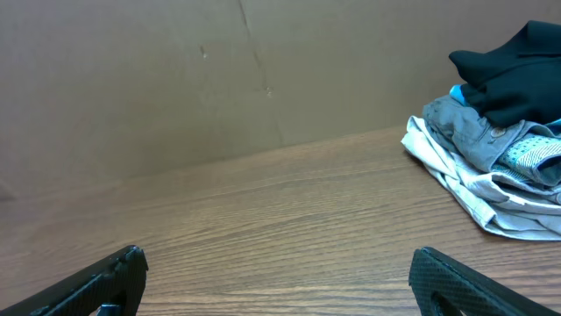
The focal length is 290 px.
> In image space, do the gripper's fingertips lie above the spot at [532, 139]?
No.
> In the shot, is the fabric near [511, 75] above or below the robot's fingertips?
In the shot, the fabric near [511, 75] is above the robot's fingertips.
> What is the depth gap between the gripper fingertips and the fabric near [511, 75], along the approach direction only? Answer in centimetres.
Around 28.7 centimetres to go.
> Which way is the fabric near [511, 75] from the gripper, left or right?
Right!
